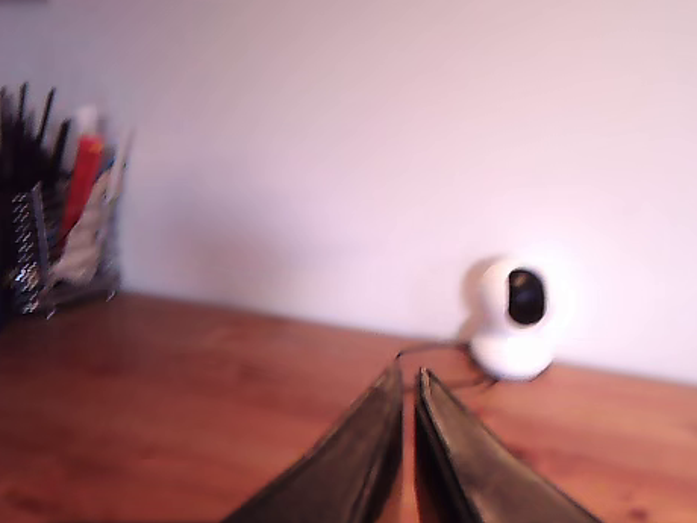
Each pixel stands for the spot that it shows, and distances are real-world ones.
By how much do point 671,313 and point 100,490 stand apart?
547mm

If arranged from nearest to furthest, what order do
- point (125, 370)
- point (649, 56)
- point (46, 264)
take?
point (649, 56) < point (125, 370) < point (46, 264)

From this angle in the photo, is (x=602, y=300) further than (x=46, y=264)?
No

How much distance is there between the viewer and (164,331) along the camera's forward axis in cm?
84.9

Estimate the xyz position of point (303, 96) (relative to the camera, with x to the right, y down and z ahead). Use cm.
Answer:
(-5.2, -19.4, 80.6)

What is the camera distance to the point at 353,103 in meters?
0.780

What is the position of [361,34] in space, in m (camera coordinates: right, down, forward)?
(0.014, -0.251, 0.753)

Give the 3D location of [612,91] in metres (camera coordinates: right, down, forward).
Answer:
(0.258, -0.166, 0.655)

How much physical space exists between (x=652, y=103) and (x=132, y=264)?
0.709 metres

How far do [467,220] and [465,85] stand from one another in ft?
0.482

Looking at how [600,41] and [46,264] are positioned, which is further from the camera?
[46,264]

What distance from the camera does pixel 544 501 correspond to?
3.24 inches

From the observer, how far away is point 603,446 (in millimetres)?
574

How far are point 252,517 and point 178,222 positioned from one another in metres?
0.890

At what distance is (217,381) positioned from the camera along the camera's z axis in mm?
705

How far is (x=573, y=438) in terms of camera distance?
58.6cm

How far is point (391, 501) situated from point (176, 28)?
84.4 centimetres

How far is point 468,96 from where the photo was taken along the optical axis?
2.361 ft

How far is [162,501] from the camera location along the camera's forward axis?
0.510m

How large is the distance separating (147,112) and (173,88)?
0.054m

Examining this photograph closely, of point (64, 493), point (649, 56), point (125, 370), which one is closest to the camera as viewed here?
point (64, 493)

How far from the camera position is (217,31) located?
834 mm

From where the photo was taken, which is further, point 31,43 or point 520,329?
point 31,43
